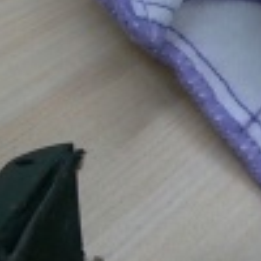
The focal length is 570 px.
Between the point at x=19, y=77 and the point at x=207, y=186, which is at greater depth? the point at x=19, y=77
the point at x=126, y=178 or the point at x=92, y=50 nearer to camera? the point at x=126, y=178
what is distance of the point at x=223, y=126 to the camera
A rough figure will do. about 155mm
